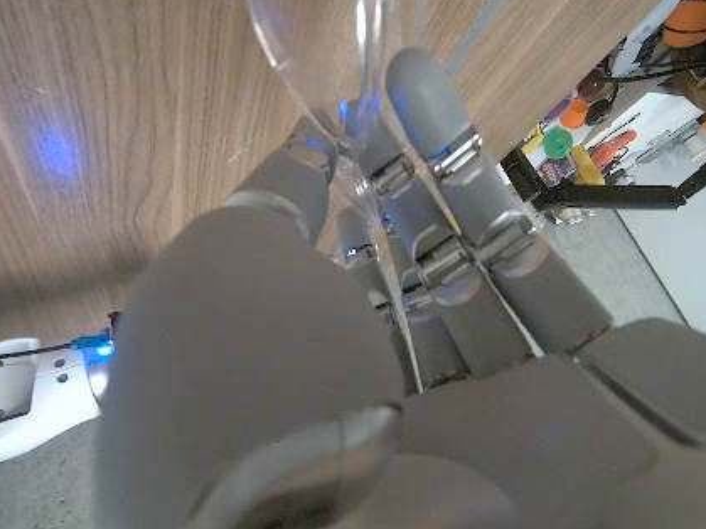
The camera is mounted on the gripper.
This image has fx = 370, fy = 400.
**Any idea how far the spot at pixel (642, 14) is from the spot at pixel (96, 140) (meters)?**
0.591

**Compute the norm of the vector from the spot at pixel (100, 0) to the spot at pixel (612, 181). [meters]**
2.216

**what depth is the spot at pixel (487, 63) at
[meters]**
0.403

**The spot at pixel (642, 14) vs the spot at pixel (100, 0): how much deeper into the scene is the first (meters)?**
0.237

**How far is the spot at pixel (612, 181) from me, looking through this camera (meters)?**
1.874

**How far is the spot at pixel (516, 34) from me, looking through this camera (meters)?**
0.385

**how far behind the spot at pixel (96, 140), depth-wise, is the spot at pixel (511, 5) (meters)?**
0.063

**Tell me how far it is between the spot at pixel (516, 34) and the spot at pixel (487, 63). [meters]**
0.034

